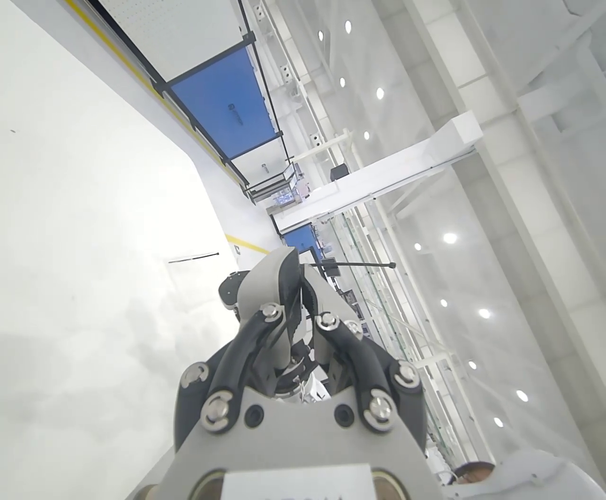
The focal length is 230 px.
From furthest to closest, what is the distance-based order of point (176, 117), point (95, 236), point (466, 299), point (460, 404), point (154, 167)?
point (460, 404) → point (466, 299) → point (176, 117) → point (154, 167) → point (95, 236)

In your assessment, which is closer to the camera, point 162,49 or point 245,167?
point 162,49

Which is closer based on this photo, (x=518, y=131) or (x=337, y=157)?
(x=518, y=131)

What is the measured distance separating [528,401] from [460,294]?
181.4 cm

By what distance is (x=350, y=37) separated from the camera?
3.917 m

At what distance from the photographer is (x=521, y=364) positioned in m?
3.042

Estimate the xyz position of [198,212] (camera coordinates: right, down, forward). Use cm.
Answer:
(-24.8, -12.6, 52.0)

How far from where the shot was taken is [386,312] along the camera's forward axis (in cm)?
517.3

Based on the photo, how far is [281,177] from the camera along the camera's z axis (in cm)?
384.6

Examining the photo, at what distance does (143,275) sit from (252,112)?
2.781 metres

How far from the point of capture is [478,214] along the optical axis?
3009 mm

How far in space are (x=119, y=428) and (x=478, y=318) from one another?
468.8 centimetres

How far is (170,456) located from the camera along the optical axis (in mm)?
223

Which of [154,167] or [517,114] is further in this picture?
[517,114]

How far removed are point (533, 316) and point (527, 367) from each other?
877mm

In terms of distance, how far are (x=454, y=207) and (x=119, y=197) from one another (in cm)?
412.0

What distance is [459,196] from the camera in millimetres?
3187

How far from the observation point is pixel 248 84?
2.082 m

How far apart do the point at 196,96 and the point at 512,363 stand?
5423 mm

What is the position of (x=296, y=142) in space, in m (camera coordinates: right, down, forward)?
(-0.073, -2.793, 4.873)

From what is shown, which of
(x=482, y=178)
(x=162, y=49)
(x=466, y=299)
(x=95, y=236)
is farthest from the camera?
(x=466, y=299)

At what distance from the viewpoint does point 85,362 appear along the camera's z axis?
7.40 inches

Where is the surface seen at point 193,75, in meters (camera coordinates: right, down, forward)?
(-0.912, -1.622, 1.812)
